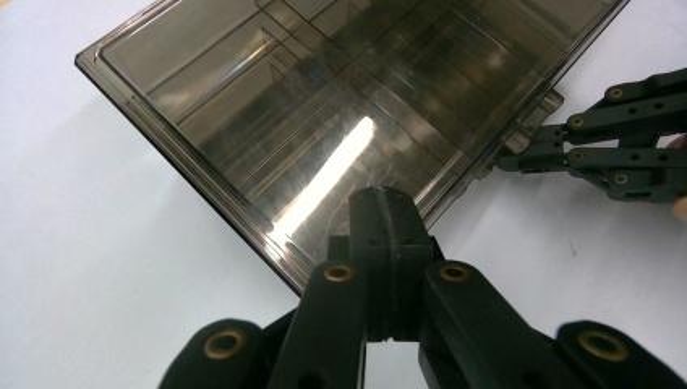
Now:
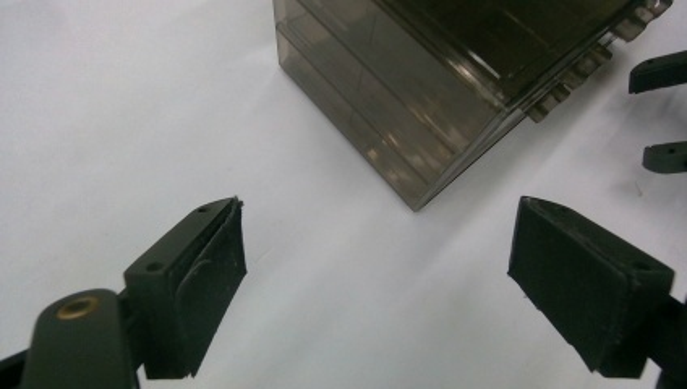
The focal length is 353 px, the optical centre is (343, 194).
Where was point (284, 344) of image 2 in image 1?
out of view
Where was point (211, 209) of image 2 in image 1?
on the gripper
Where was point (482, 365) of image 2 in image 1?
out of view
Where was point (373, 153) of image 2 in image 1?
hidden
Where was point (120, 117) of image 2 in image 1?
[15, 248]
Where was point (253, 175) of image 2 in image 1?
[160, 294]
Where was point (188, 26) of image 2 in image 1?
[79, 128]
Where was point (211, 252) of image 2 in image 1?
on the gripper
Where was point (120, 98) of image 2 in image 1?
[13, 225]
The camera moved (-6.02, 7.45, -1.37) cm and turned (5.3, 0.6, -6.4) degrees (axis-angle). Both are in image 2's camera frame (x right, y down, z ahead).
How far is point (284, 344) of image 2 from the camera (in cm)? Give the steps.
Match in image 1: out of view, so can't triangulate
Estimated depth ~ 17.7 cm
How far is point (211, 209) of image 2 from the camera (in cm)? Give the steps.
Match in image 1: it moves with the camera, so can't triangulate
Estimated depth ~ 8.7 cm
